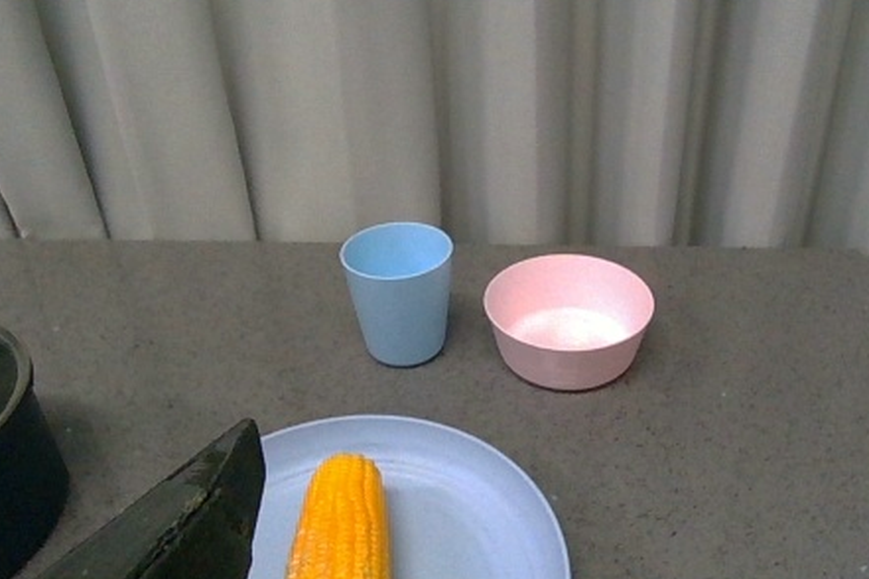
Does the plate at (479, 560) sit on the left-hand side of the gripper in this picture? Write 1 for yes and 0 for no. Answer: 1
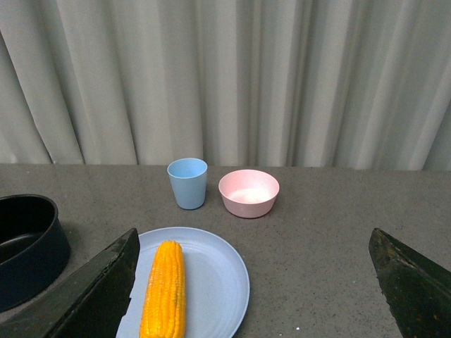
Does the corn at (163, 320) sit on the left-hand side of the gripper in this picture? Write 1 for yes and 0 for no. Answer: 1
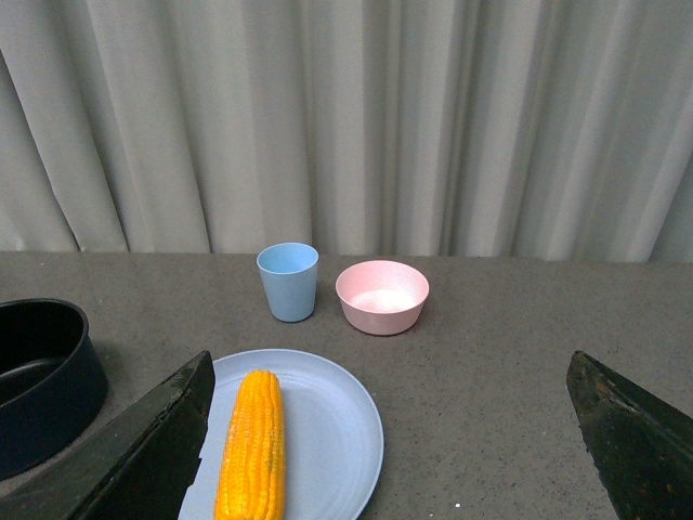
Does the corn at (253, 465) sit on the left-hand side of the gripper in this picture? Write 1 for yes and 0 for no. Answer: 1
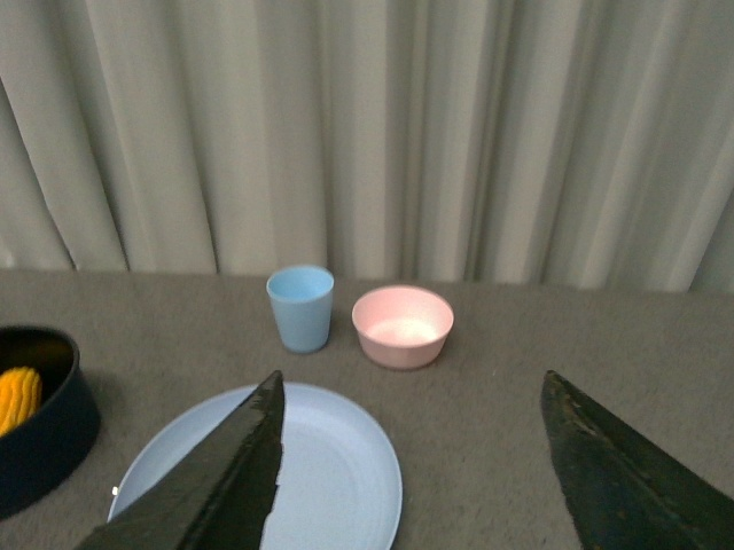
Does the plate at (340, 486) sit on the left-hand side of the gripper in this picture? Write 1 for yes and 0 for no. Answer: 1
